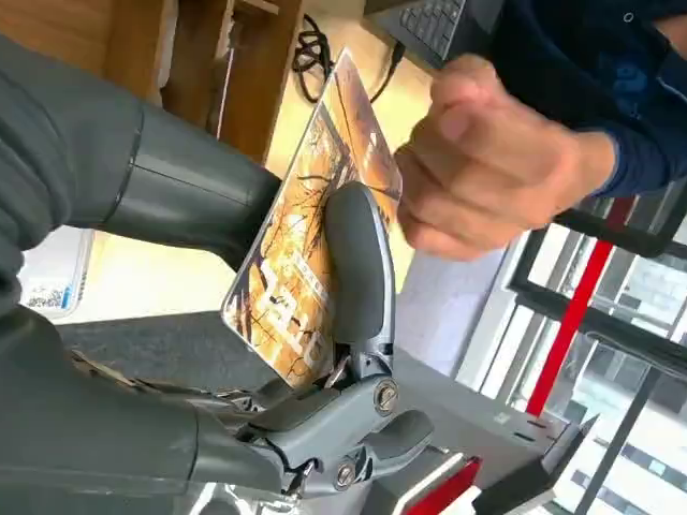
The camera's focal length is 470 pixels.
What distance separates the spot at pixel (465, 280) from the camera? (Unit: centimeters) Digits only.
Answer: 296.0
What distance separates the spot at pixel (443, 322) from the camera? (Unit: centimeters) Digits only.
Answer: 295.5
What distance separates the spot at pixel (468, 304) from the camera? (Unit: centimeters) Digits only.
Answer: 317.3
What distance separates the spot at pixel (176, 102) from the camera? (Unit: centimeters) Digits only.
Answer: 24.1
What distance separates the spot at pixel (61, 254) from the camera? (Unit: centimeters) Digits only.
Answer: 29.4
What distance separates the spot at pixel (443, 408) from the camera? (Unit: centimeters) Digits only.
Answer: 118.8
